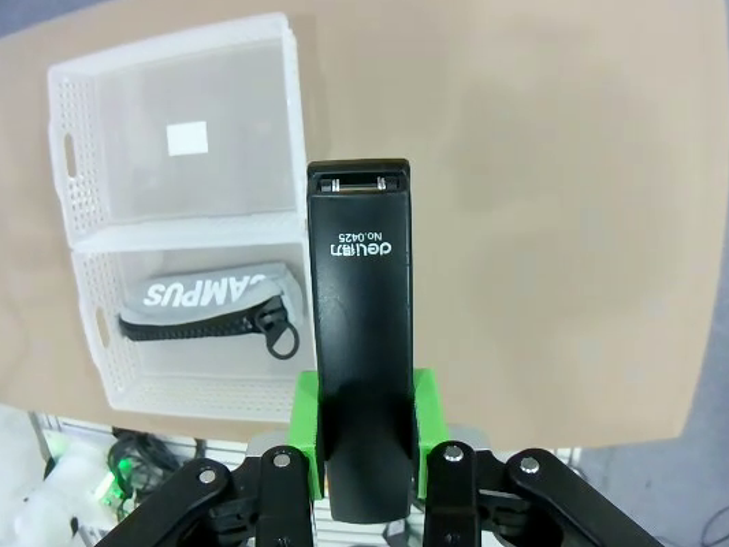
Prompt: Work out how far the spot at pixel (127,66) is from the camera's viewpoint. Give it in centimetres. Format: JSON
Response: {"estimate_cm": 50}

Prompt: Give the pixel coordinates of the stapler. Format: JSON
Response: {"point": [361, 332]}

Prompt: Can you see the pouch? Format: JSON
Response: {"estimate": true}

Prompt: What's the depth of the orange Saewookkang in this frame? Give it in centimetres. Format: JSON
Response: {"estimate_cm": null}

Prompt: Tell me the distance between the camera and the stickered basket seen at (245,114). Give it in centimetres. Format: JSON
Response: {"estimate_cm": 51}

